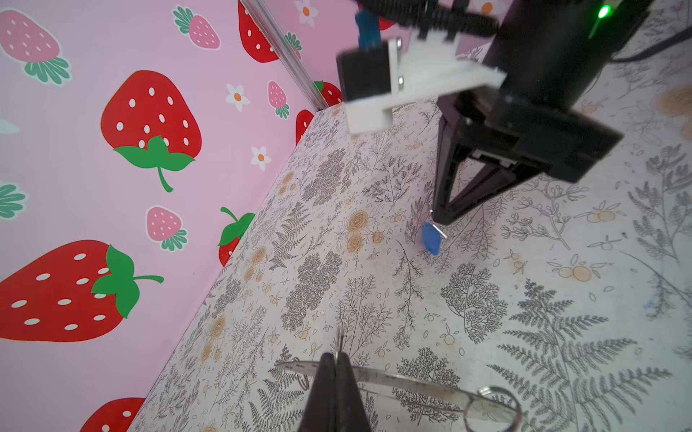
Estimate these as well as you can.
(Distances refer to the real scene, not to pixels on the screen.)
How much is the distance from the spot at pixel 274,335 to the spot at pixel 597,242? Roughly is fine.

38 cm

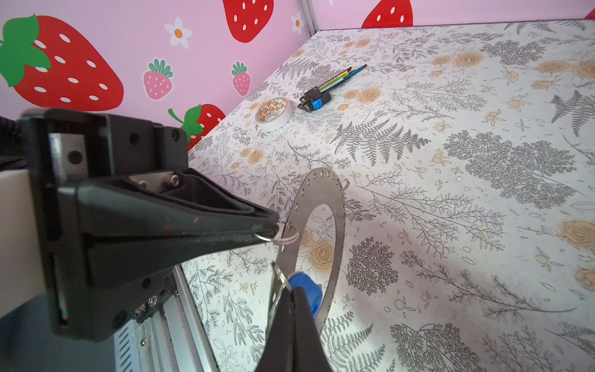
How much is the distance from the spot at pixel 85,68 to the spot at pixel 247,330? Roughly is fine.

61 cm

